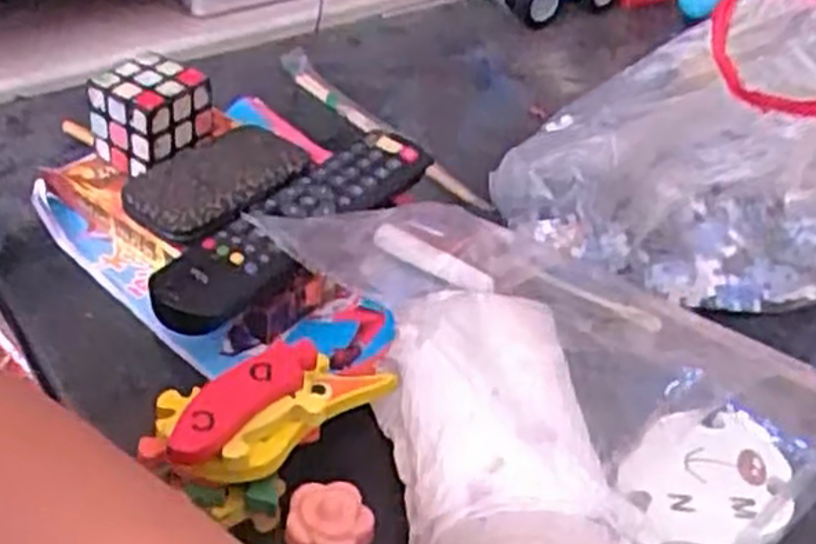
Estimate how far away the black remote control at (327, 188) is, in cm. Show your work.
Opposite edges: (158, 319), (424, 150)
Physical size parallel to the image plane: about 16.5 cm
Size in pixels = sqrt((424 - 158)^2 + (319 - 150)^2) = 315 px
Focal length: about 960 px
Distance = focal length * physical size / size in pixels = 960 * 16.5 / 315 = 50.3 cm
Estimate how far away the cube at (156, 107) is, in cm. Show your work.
Opposite edges: (88, 111), (212, 111)
Physical size parallel to the image plane: about 7.3 cm
Size in pixels = 212 - 88 = 124 px
Distance = focal length * physical size / size in pixels = 960 * 7.3 / 124 = 56.5 cm
